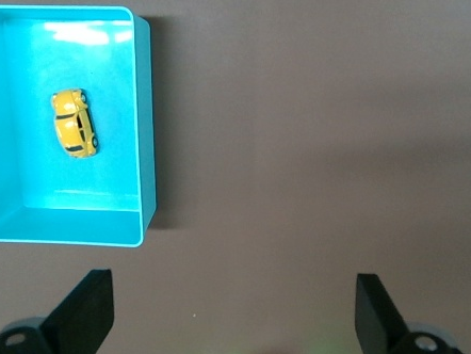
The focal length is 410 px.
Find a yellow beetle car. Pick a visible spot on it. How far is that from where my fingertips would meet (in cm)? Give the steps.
Where the fingertips would meet: at (235, 297), depth ≈ 16.4 cm
Yellow beetle car: at (74, 126), depth ≈ 60.7 cm
Forward = object depth - fingertip depth = 60.7 - 16.4 = 44.3 cm
Right of the fingertips ≈ -26.6 cm
Down from the fingertips ≈ -8.4 cm
Straight-line distance = √(forward² + right² + down²) = √(44.3² + (-26.6)² + (-8.4)²) = 52.4 cm
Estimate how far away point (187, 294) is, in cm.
69.8
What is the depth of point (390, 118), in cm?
62.3
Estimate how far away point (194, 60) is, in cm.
61.3
